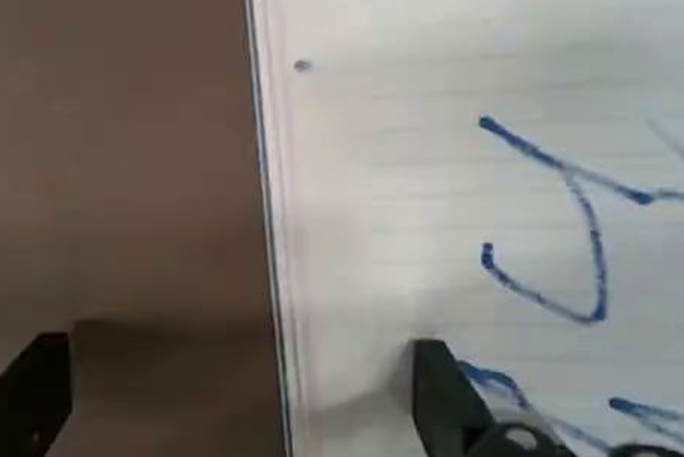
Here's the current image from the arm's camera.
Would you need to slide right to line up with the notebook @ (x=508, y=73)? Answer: Yep.
